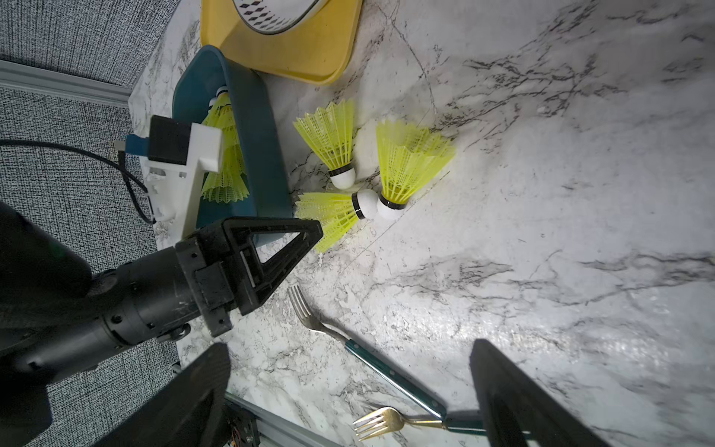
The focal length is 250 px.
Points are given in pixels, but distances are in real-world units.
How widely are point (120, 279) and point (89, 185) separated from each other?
27.97 inches

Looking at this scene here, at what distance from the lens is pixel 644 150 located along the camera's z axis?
0.492 ft

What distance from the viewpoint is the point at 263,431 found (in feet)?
1.49

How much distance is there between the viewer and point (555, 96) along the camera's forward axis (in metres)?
0.17

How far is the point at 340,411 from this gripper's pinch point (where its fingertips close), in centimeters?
30.1

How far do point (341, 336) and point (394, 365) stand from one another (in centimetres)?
6.9

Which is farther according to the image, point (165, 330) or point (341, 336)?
point (341, 336)

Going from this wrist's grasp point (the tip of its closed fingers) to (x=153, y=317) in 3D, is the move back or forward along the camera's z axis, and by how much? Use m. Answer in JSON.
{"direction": "forward", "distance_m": 0.073}

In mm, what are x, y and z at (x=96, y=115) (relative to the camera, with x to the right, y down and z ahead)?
(-682, -256, 674)

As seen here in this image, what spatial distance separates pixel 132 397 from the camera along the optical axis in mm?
654

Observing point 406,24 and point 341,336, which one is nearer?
point 406,24

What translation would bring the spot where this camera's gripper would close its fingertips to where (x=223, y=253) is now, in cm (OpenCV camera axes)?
(-8.8, -2.7, 7.9)

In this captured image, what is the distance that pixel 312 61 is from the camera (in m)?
0.28

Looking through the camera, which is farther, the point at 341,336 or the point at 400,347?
the point at 341,336

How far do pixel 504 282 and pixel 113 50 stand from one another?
34.56 inches

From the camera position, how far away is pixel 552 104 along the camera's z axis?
0.17 metres

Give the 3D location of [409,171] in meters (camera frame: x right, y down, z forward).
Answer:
(0.049, -0.035, 0.202)

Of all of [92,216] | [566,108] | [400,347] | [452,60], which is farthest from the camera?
[92,216]

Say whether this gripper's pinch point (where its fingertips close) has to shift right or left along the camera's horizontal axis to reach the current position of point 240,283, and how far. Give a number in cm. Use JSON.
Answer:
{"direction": "left", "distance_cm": 7.7}

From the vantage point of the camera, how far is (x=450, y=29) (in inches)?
7.98

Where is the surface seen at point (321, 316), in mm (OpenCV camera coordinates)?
(-36, 123, 330)

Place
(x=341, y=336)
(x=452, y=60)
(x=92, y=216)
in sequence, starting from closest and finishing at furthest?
(x=452, y=60) < (x=341, y=336) < (x=92, y=216)

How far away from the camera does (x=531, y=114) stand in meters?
0.18

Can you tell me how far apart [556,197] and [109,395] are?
3.176ft

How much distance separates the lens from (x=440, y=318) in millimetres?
235

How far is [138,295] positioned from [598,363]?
0.32m

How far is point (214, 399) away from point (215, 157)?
0.494 ft
